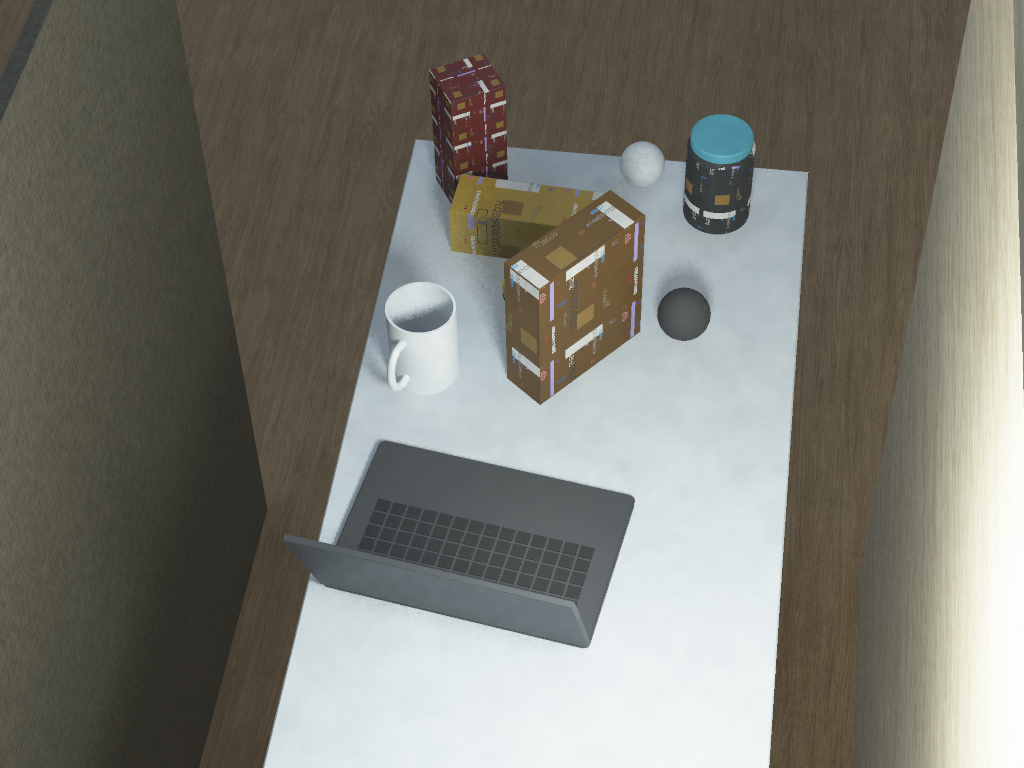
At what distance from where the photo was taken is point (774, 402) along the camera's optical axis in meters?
2.531

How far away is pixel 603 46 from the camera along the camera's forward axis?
4350 millimetres

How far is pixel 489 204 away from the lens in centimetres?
265.4

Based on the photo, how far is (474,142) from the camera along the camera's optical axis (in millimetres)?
2667

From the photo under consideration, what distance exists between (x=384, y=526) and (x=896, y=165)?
202.0cm

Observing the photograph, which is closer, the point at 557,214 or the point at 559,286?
the point at 559,286

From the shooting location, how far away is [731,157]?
8.552ft

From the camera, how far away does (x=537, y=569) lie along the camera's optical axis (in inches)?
93.02

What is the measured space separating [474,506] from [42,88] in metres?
0.681

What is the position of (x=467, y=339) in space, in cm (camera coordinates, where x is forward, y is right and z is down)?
(260.5, -5.6, -5.6)

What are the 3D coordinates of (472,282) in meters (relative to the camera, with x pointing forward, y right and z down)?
(2.668, -0.051, -0.131)

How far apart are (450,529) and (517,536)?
0.258 feet

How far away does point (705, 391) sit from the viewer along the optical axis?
8.345ft

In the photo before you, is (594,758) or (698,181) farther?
(698,181)

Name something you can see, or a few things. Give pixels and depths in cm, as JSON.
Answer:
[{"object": "jar", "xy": [719, 174], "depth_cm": 262.4}]

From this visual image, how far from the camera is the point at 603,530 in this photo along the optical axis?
239.6 centimetres

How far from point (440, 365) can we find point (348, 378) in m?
1.278

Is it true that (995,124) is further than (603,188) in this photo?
No
